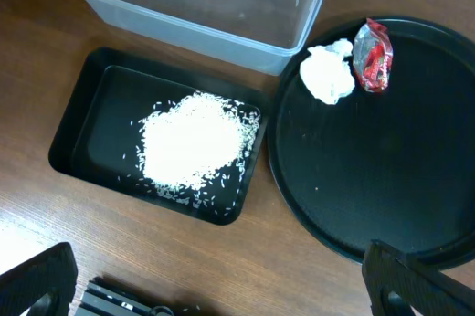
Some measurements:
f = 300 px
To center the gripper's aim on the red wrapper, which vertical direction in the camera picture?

Up

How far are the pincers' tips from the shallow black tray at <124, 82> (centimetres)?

40.6cm

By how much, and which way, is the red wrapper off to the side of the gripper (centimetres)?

20.6cm right

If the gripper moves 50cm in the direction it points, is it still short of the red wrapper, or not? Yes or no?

No

